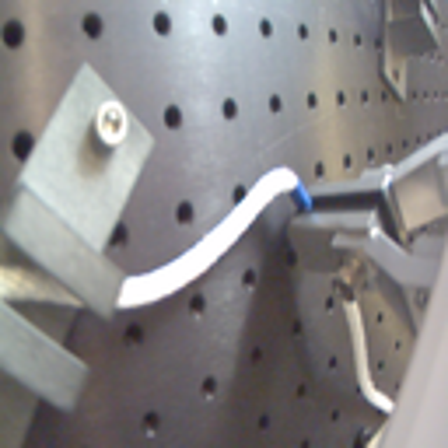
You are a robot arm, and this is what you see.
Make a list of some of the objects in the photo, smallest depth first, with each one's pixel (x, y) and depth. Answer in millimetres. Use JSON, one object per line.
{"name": "metal bracket", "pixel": [78, 180], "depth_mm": 97}
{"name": "silver screw", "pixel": [110, 120], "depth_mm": 99}
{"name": "metal bracket", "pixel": [411, 26], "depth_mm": 197}

